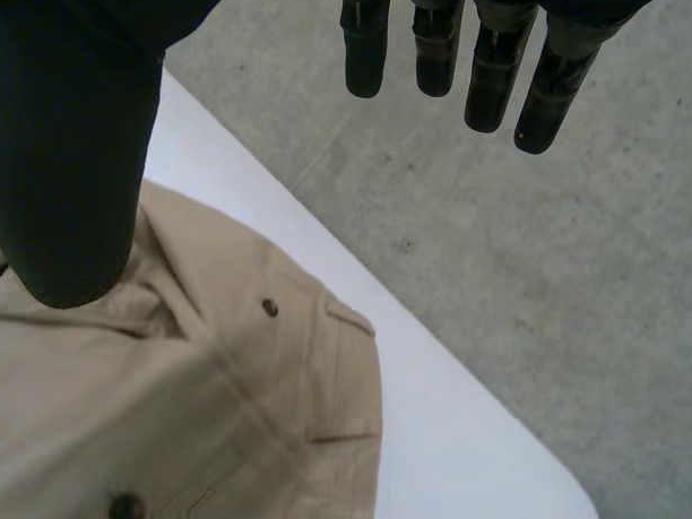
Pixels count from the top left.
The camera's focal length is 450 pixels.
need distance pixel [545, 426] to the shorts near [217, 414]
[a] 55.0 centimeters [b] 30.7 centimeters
a
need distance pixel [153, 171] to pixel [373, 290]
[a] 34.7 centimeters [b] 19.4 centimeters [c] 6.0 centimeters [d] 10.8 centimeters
a
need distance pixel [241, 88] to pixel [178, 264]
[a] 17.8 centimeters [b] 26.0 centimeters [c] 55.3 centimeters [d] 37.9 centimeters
c
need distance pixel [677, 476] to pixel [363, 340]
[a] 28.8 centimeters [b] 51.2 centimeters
b
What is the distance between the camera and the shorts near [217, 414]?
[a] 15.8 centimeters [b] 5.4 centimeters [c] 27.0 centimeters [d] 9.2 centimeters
c
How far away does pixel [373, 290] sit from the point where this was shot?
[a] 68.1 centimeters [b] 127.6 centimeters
a
